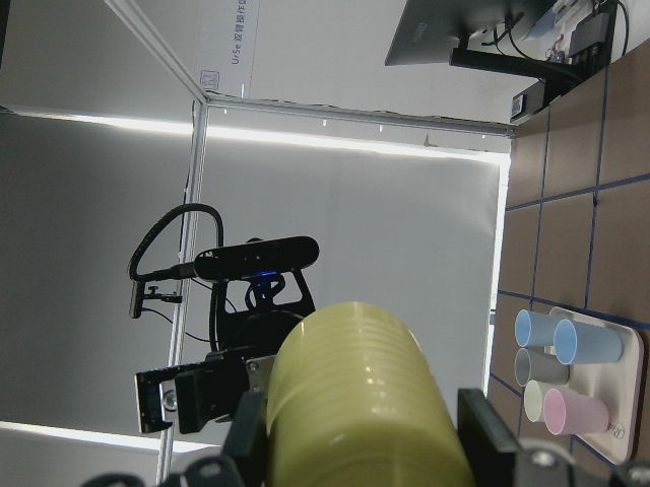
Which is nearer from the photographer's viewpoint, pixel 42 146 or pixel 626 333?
pixel 626 333

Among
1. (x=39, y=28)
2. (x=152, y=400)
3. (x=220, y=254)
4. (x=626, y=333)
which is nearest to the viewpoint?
(x=152, y=400)

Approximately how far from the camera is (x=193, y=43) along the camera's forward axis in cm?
225.1

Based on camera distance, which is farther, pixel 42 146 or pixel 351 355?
pixel 42 146

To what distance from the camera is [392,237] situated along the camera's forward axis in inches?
81.68

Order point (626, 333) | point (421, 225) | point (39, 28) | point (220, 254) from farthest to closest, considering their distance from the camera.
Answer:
1. point (39, 28)
2. point (421, 225)
3. point (626, 333)
4. point (220, 254)

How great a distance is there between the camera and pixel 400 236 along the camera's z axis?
6.804ft

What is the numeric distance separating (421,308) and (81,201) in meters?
1.66

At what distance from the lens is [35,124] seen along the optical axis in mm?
2216

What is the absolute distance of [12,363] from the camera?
225.5 cm

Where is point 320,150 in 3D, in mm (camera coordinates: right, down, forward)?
(-46, -397, 2070)

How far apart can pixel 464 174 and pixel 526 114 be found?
0.81m

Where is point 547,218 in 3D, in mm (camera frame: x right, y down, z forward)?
(509, -52, 1101)

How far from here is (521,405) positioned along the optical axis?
3.657ft

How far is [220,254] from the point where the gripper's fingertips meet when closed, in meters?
0.18

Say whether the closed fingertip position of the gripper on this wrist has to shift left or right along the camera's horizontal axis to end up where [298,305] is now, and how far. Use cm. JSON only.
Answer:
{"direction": "left", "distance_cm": 3.3}

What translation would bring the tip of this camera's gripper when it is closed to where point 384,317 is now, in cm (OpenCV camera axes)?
(0.9, -3.2, 1.3)

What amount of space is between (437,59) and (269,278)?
1.06 metres

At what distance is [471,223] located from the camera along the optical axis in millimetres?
2067

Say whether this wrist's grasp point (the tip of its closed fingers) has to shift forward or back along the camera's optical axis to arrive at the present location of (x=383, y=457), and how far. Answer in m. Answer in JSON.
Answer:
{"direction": "back", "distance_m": 0.052}

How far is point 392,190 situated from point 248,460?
6.545 feet

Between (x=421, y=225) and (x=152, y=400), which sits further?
(x=421, y=225)

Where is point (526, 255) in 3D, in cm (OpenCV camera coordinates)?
(50.1, 3.7, 120.3)

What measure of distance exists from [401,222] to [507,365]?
944 mm

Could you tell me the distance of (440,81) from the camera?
2.23 meters

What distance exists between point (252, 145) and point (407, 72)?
822mm

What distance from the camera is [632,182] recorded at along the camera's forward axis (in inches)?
31.27
